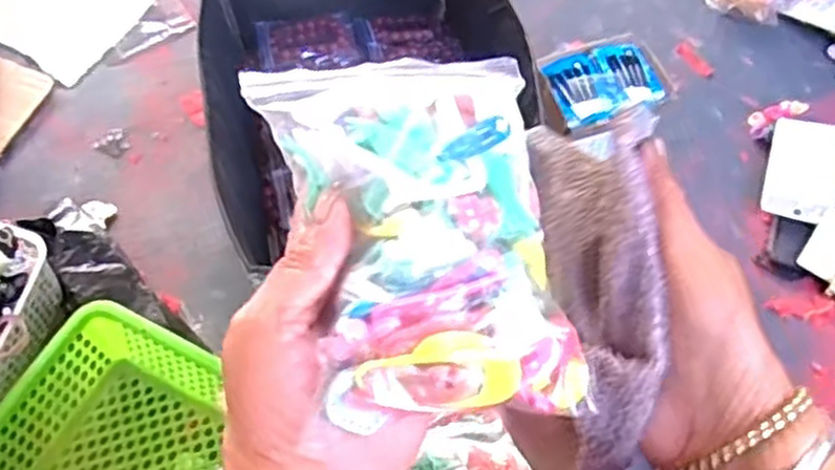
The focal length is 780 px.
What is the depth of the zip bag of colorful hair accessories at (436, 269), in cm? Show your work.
Opposite edges: (373, 63), (452, 414)
Real span ~ 13.4 cm
Apparent span = sqrt((452 - 373)**2 + (414 - 63)**2) = 360 px
Distance = focal length * real span / apparent span = 780 * 13.4 / 360 = 29.0 cm
